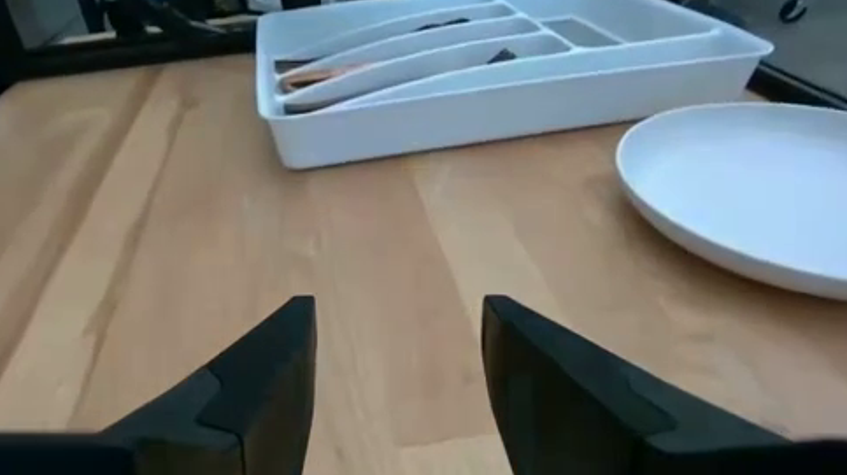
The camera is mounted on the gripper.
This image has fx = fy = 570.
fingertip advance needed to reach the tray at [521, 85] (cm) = 31.5
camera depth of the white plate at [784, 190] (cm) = 33.4
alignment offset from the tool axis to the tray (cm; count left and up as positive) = (-11.2, +0.3)
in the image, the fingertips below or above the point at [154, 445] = above
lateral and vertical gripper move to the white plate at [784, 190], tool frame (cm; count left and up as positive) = (-24.9, -4.6)
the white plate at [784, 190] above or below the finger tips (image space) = above
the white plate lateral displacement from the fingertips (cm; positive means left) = -24.9
